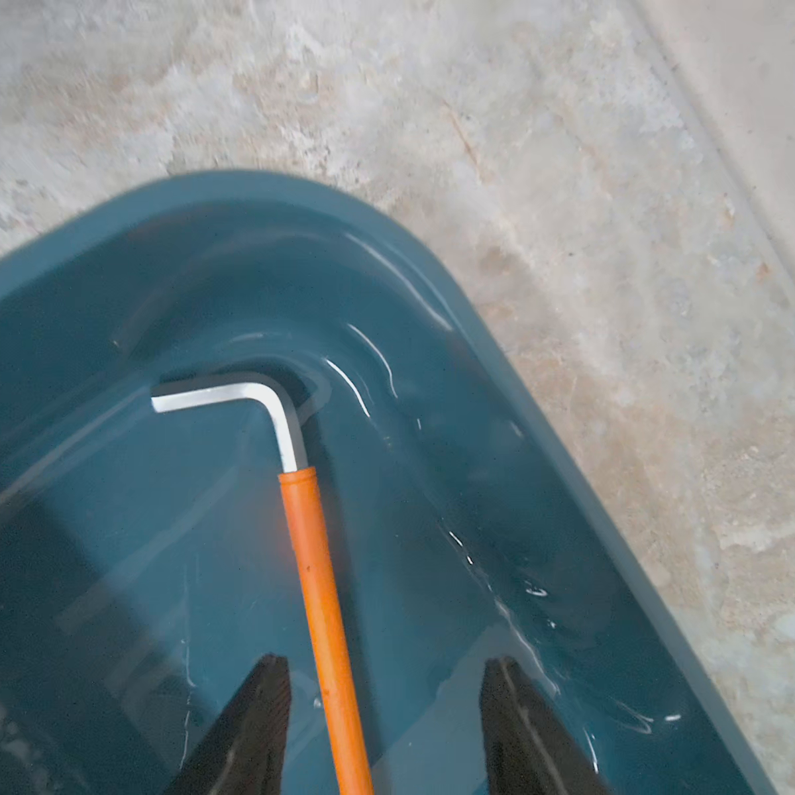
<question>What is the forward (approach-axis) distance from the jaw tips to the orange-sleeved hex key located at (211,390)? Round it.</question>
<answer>2 inches</answer>
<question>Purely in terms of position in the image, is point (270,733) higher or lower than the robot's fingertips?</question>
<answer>lower</answer>
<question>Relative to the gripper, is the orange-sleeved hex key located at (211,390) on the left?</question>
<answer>yes</answer>
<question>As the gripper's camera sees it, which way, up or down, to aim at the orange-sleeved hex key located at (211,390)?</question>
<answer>up</answer>
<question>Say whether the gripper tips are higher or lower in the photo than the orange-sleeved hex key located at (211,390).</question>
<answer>lower</answer>
